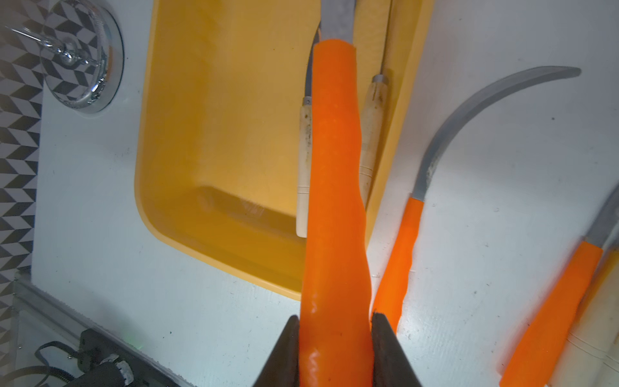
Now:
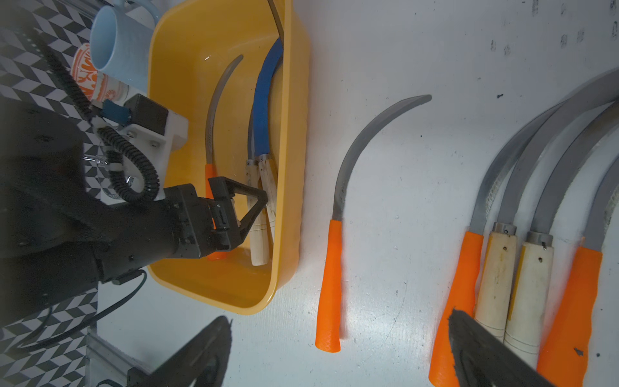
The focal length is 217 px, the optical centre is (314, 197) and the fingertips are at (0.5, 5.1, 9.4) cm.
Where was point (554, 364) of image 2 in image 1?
out of view
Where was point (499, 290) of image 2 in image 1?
[618, 312]
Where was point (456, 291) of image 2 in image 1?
[555, 304]
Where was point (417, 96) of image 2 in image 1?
[562, 67]
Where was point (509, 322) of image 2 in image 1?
[614, 345]
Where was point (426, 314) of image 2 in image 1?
[505, 321]
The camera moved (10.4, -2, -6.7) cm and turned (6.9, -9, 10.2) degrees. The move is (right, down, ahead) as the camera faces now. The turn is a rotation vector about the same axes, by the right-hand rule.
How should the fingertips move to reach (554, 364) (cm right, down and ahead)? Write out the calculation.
In image 1: out of view, so can't triangulate
Depth by eye: about 16.9 cm
Right of the camera: about 18.8 cm
Down from the camera: about 12.2 cm
Offset = (right, down, depth) - fingertips = (18.8, 12.2, 16.9) - (0.5, 5.1, 9.4) = (18.3, 7.1, 7.5) cm
Would the fingertips close on that exact spot? no
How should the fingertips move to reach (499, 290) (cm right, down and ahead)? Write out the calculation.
In image 1: (618, 312)
Lens distortion: small
With the camera's turn undone = (618, 312) rotated by (-6.9, 9, -10.2) degrees = (810, 308)
Disparity in x = 810 - 499 = 311 px
Pixels from centre = 810 - 314 = 496 px
Depth = (focal length * move right - pixels from centre * move ahead) / disparity = (217 * 10.4 - 496 * (-6.7)) / 311 = (2256.8 - (-3323.2)) / 311 = 5580 / 311 = 17.9 cm
Right of the camera: about 15.3 cm
Down from the camera: about 7.2 cm
Offset = (right, down, depth) - fingertips = (15.3, 7.2, 17.9) - (0.5, 5.1, 9.4) = (14.8, 2.1, 8.5) cm
Would the fingertips close on that exact spot? no
